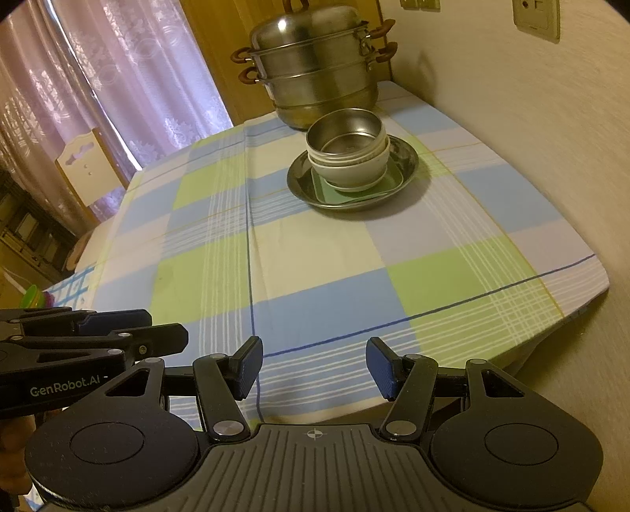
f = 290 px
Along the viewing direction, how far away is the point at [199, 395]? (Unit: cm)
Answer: Approximately 7.1 cm.
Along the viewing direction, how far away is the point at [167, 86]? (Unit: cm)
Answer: Approximately 127.2 cm.
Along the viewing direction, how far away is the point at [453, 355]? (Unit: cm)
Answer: Approximately 26.4 cm.
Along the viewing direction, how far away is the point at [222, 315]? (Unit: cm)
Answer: Approximately 37.4 cm.
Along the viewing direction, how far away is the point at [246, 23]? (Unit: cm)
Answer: Approximately 55.3 cm.
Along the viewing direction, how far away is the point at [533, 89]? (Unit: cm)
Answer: Approximately 27.3 cm.
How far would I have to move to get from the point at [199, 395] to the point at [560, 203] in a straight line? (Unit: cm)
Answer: Approximately 49.6 cm.
